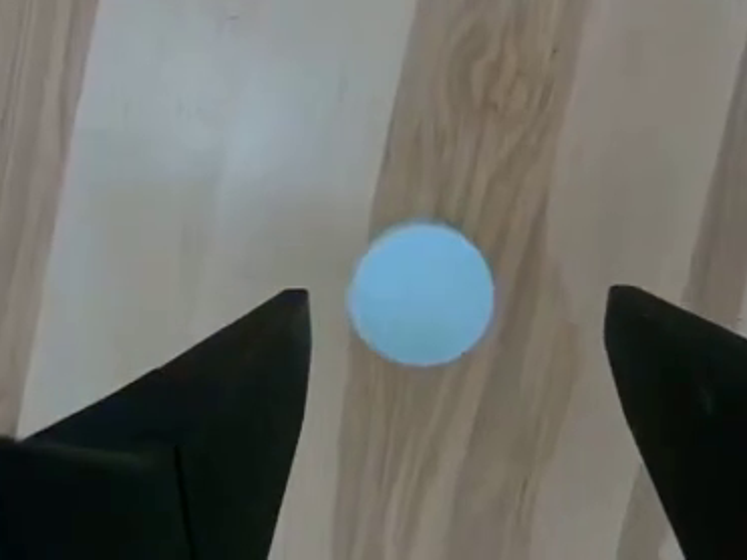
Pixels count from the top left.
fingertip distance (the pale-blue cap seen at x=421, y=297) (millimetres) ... 15
